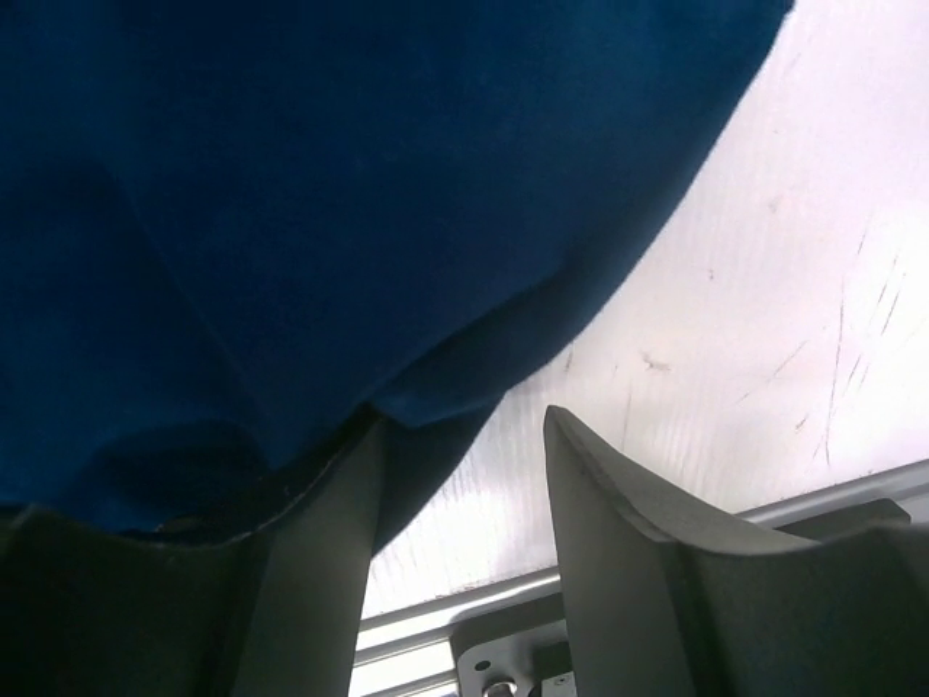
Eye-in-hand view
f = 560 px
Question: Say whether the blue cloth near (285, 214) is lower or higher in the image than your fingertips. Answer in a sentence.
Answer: The blue cloth near (285, 214) is higher in the image.

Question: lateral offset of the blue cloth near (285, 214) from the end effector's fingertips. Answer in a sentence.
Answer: It comes to 1.5 in left.

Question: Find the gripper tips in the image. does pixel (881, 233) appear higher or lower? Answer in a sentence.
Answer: Pixel (881, 233) is higher in the image.

